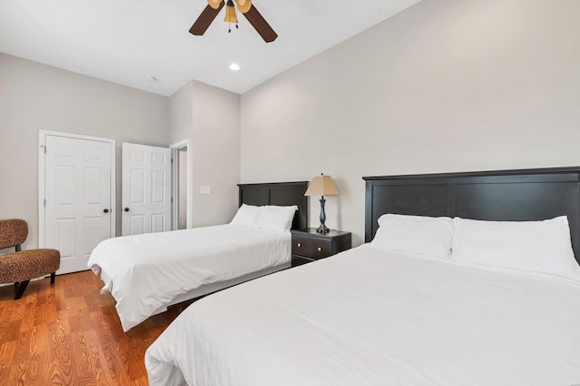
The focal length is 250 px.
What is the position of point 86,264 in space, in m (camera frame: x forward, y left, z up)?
(3.72, 3.08, -1.08)

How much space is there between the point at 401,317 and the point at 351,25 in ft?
9.42

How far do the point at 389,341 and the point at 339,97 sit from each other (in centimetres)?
273

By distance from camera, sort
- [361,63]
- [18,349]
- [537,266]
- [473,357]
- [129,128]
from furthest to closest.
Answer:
1. [129,128]
2. [361,63]
3. [18,349]
4. [537,266]
5. [473,357]

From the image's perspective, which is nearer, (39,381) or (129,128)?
(39,381)

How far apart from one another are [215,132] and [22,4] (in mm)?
2316

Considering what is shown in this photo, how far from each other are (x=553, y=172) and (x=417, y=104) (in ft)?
3.72

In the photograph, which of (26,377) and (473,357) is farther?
(26,377)

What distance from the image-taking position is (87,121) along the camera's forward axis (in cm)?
377

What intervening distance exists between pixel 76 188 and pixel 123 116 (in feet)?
4.42

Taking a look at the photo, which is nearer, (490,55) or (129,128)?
(490,55)

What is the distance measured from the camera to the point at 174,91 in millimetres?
4347

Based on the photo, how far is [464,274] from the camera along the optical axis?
149 cm

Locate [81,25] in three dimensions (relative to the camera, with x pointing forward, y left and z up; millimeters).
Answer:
(2595, 2197, 1770)

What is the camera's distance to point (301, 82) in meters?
3.42

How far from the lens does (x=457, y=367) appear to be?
2.33ft

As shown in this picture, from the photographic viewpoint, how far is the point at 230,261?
2472 mm

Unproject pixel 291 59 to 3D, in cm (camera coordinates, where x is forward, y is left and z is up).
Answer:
(336, -2, 182)

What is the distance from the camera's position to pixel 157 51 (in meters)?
3.09

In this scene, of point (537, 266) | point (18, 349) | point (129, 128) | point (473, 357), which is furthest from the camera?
point (129, 128)

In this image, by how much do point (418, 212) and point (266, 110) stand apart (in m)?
2.73

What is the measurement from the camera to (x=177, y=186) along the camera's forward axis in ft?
15.1

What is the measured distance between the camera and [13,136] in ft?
10.5
